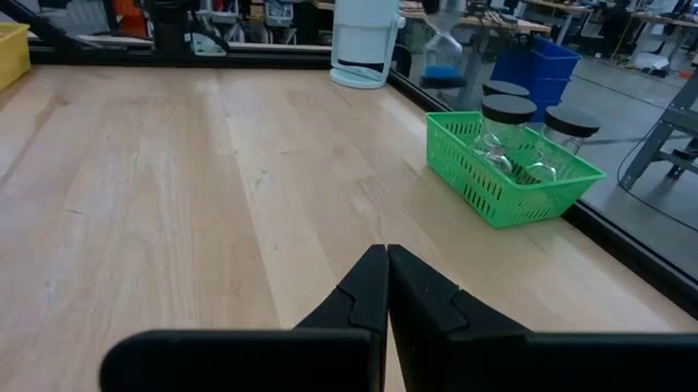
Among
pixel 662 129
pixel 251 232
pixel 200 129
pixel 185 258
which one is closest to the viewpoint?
pixel 185 258

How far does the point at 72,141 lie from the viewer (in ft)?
1.182

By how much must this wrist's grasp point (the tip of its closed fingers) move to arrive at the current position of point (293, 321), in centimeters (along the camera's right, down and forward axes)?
(-4.7, 5.9, 11.3)

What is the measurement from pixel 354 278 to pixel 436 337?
0.96 inches

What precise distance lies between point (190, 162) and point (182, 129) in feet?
0.264

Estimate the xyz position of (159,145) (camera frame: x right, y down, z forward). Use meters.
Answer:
(-0.205, -0.056, 0.376)

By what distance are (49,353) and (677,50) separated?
5924mm

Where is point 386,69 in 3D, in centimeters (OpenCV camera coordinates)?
(6.0, -22.2, 60.8)

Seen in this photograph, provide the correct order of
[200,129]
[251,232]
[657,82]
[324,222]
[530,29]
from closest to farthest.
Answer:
[251,232]
[324,222]
[200,129]
[530,29]
[657,82]

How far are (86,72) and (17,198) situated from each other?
324 millimetres

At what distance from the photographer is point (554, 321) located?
0.812ft

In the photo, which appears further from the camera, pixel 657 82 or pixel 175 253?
pixel 657 82

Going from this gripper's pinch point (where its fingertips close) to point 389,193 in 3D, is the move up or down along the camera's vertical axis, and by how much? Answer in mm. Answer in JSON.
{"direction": "up", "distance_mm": 23}

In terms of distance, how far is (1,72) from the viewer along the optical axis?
16.80 inches

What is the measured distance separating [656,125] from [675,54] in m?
3.311

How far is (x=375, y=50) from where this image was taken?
0.582 metres

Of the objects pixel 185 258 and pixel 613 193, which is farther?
pixel 613 193

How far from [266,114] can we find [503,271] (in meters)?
0.349

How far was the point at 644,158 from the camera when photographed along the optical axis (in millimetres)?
2064

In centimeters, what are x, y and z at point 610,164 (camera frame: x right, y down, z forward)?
(173.2, -22.2, 235.6)

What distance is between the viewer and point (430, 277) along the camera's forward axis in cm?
8.1

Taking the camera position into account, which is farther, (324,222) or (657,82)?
(657,82)

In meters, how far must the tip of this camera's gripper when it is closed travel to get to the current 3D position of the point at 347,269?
0.161

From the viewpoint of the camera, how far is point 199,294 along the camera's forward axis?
230 mm

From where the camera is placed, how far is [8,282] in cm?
21.9

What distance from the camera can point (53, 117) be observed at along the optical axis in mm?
395

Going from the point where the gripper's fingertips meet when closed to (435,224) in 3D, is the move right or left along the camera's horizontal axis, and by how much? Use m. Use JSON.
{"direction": "right", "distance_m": 0.066}
